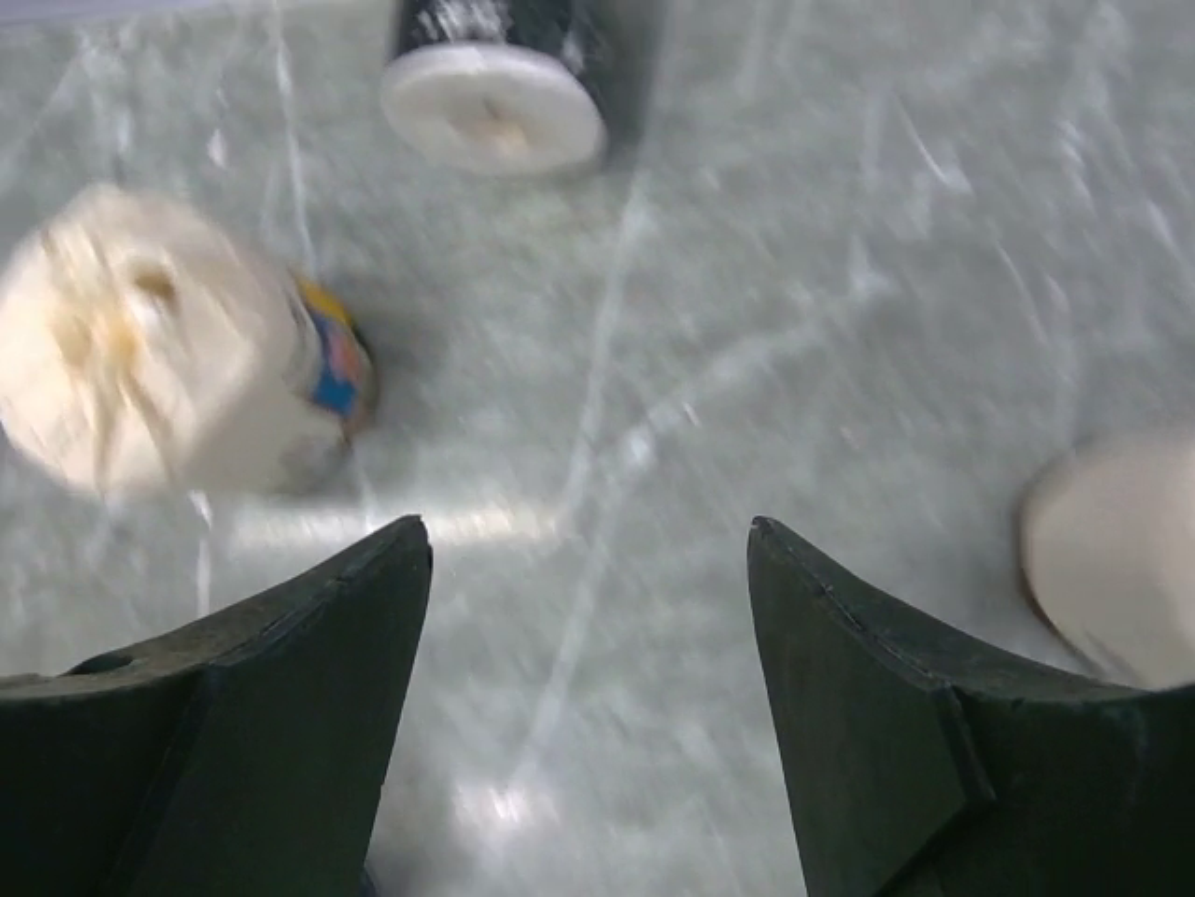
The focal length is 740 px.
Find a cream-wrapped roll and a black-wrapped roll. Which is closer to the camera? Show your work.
Cream-wrapped roll: pixel (172, 363), depth ≈ 26.2 cm
Black-wrapped roll: pixel (488, 85), depth ≈ 30.9 cm
Comparison: 26.2 < 30.9
Answer: cream-wrapped roll
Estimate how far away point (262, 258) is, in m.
0.285
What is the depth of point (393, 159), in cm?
39.9
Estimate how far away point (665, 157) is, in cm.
38.2
